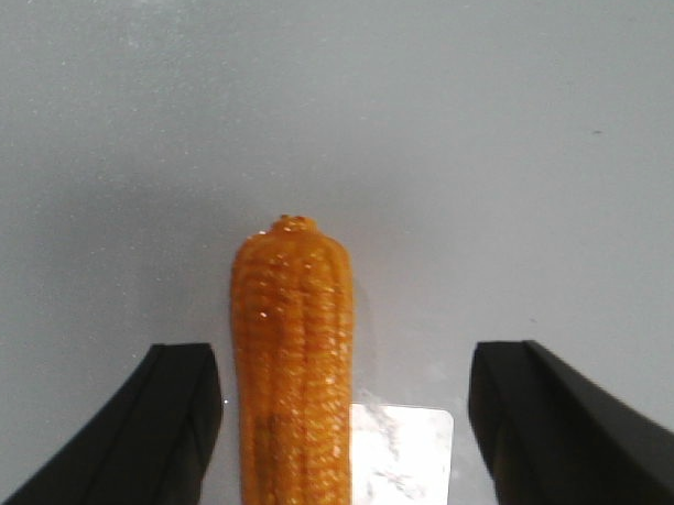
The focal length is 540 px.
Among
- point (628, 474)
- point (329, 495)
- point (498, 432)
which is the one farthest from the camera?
point (329, 495)

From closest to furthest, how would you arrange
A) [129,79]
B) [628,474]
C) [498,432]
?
[628,474], [498,432], [129,79]

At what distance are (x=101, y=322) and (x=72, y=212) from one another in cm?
4.3

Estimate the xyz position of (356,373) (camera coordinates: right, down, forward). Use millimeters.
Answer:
(8, 47, 214)

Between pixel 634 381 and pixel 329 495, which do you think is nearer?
pixel 329 495

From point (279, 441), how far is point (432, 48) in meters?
0.159

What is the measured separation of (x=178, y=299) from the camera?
8.24 inches

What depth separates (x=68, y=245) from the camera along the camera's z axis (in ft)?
0.678

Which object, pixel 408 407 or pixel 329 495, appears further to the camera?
pixel 408 407

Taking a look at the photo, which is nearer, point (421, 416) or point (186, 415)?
point (186, 415)

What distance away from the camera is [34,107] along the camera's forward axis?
0.206 metres

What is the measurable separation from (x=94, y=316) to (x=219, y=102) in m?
0.095

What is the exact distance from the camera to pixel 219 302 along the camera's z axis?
0.210 m

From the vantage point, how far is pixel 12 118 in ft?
0.675

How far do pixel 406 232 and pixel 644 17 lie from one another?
0.135 meters

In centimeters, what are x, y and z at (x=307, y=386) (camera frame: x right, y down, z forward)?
(-0.9, 4.2, 17.0)

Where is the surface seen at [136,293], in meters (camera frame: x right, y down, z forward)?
(-0.077, 0.016, 0.208)

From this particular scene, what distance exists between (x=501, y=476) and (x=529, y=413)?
1.4 centimetres

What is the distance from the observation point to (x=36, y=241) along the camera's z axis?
0.206 m

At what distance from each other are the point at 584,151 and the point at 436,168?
0.201 ft

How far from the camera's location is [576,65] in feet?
0.732

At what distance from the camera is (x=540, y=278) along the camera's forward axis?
0.221 meters

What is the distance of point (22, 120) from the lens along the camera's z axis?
20.6 cm
